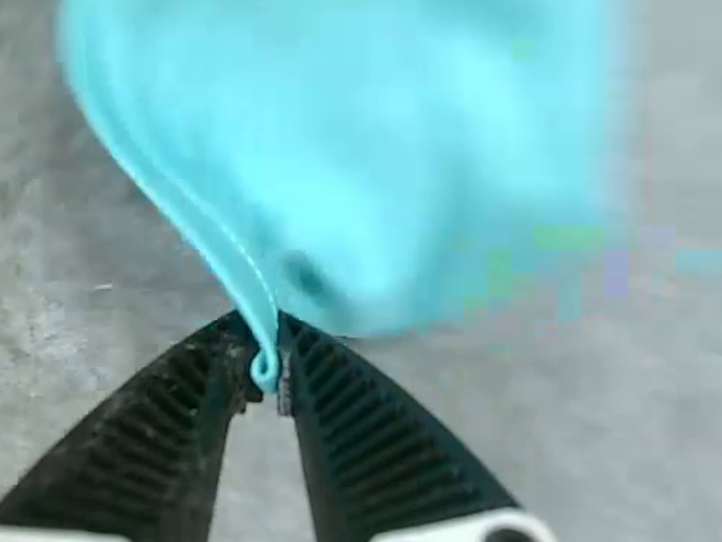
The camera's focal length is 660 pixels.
the spot at pixel 125,320 depth - 18.6 centimetres.
3D dist the spot at pixel 721,124 to the spot at pixel 125,320 - 21.7 centimetres.
the spot at pixel 53,203 to the spot at pixel 267,334 dist - 8.1 centimetres.
deeper object, the spot at pixel 53,203 vs the spot at pixel 624,370 - The spot at pixel 624,370.
farther of the spot at pixel 267,334 and the spot at pixel 646,85 - The spot at pixel 646,85.
camera-to-spot at pixel 622,394 distance - 26.4 centimetres.
straight-line distance the spot at pixel 622,394 to the spot at pixel 624,370 - 1.0 centimetres.
the spot at pixel 721,124 z-depth - 24.8 centimetres.
